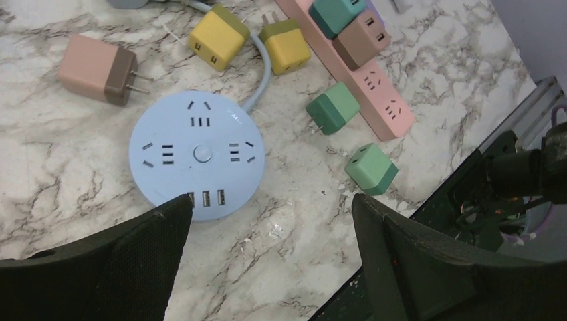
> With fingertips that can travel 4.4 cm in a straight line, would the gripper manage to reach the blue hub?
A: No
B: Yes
A: No
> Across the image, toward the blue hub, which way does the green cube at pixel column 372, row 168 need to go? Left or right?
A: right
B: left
B: left
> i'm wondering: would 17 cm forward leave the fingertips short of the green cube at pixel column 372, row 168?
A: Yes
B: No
B: No
